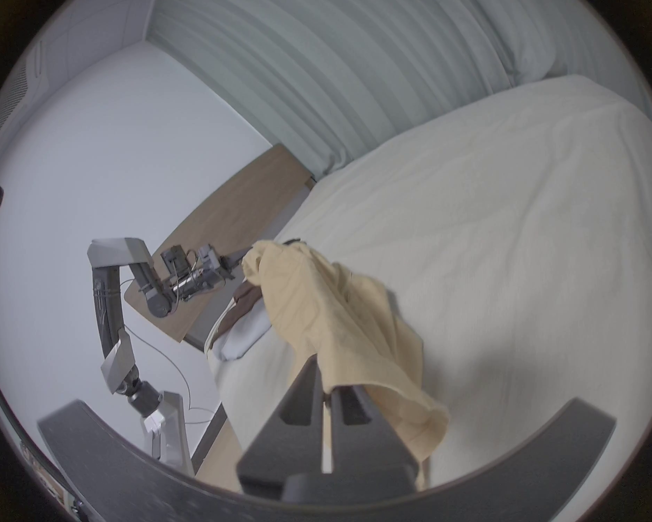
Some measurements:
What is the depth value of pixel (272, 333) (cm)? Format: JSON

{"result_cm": 44.1}

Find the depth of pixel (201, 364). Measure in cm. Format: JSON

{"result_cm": 84.3}

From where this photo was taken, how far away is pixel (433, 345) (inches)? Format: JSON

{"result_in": 7.1}

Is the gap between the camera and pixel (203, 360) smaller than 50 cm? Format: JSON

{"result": false}

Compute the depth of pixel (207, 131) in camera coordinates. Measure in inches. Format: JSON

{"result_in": 39.3}

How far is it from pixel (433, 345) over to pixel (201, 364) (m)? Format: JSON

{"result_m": 1.202}

